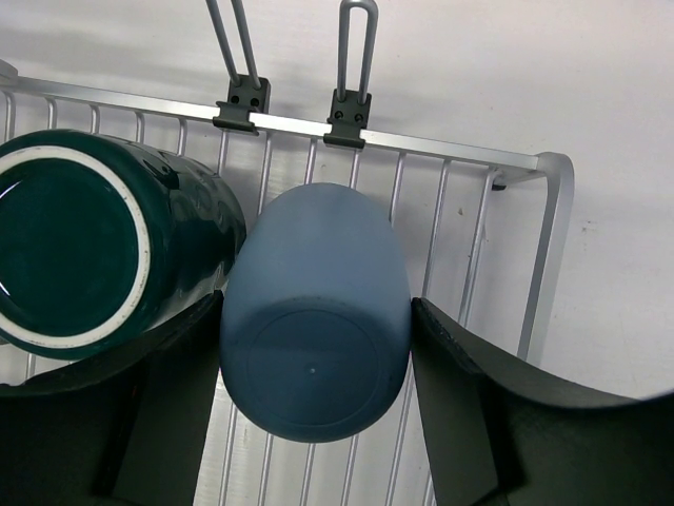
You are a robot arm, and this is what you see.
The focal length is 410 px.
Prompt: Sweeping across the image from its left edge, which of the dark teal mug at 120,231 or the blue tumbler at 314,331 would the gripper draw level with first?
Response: the dark teal mug

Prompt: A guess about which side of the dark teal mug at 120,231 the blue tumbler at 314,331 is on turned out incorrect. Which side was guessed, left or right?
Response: left

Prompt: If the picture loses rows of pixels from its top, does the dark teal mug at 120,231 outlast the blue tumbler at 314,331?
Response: no

